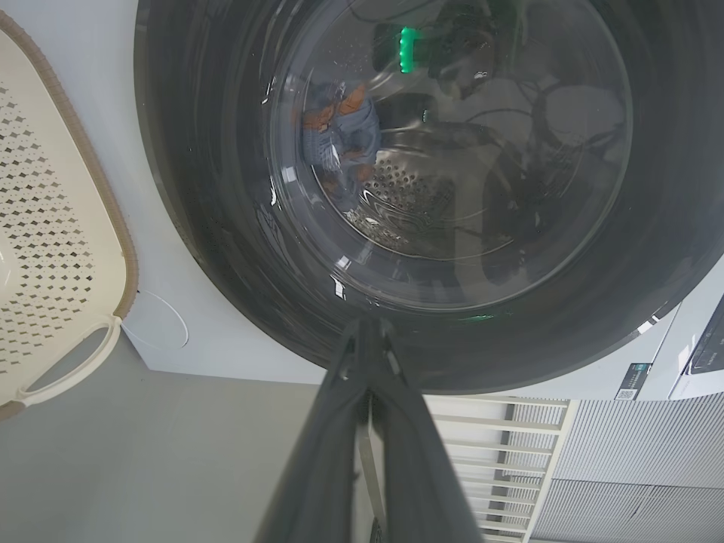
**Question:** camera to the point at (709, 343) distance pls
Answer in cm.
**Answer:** approx. 34.7 cm

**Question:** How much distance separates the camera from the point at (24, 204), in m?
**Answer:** approx. 0.350 m

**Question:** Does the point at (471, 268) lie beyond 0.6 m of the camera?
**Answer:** no

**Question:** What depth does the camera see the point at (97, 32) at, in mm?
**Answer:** approx. 277 mm

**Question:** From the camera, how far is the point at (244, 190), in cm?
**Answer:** approx. 30.5 cm

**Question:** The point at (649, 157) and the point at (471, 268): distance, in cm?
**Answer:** approx. 17.1 cm

